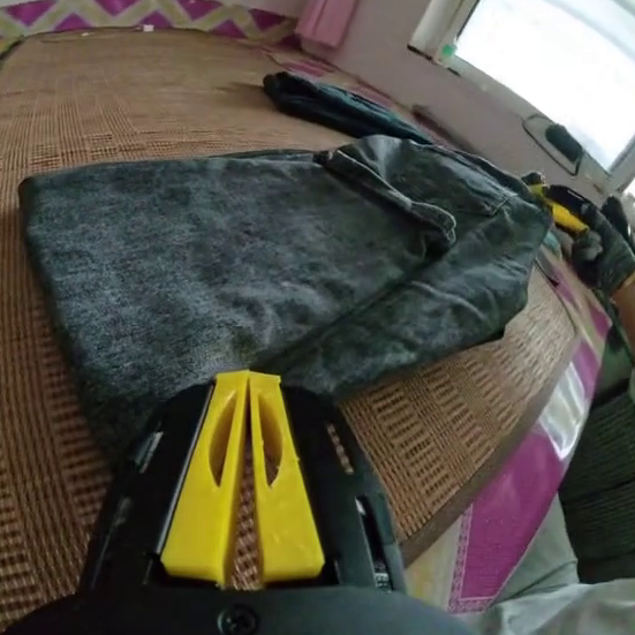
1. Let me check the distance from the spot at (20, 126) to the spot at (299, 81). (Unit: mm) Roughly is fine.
551
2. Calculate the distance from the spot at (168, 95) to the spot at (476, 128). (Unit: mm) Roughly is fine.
1362
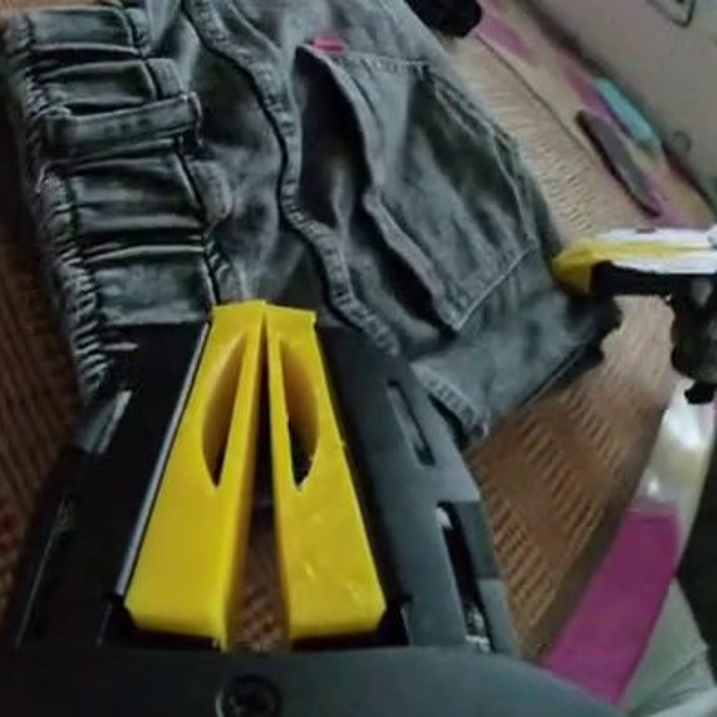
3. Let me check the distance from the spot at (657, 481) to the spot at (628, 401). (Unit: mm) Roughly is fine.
74
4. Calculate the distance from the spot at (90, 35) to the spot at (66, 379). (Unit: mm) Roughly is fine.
160
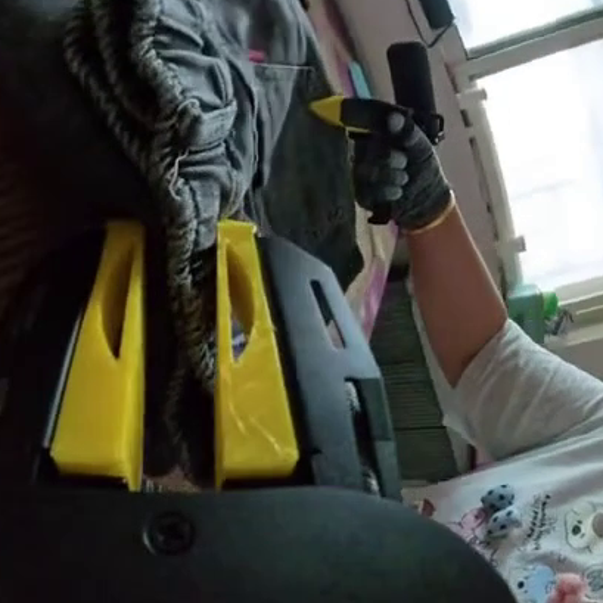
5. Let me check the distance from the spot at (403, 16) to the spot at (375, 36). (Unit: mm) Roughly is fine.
127
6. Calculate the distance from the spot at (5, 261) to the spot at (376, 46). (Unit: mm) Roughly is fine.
1498
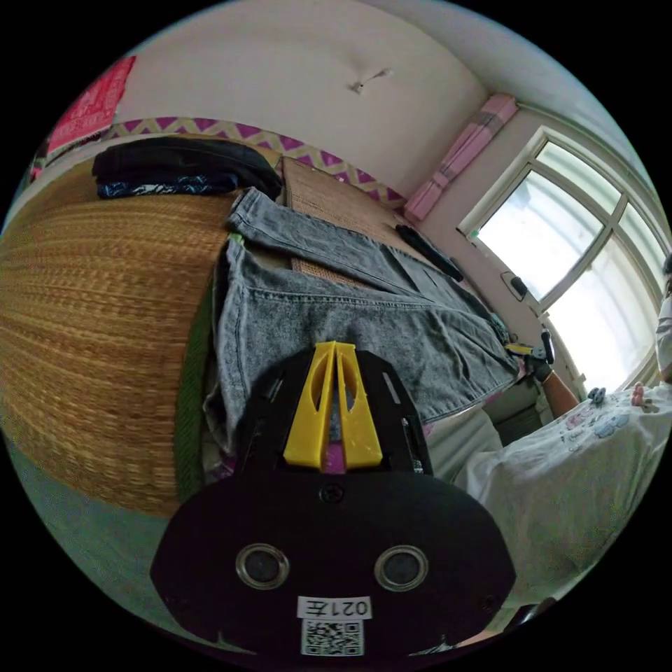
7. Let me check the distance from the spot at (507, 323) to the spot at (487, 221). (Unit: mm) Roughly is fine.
1150
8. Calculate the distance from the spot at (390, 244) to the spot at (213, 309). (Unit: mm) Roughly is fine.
708
